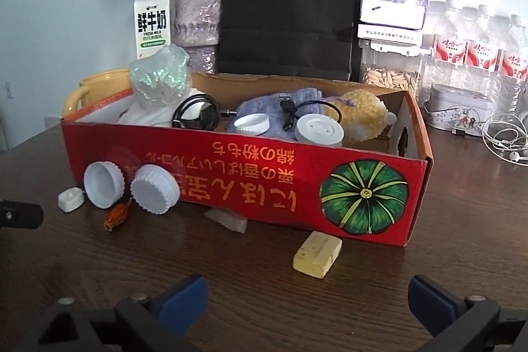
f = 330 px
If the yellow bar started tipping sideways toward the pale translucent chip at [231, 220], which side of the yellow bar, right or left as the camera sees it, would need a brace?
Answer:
Left.
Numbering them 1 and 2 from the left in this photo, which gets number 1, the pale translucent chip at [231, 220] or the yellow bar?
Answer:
The pale translucent chip.
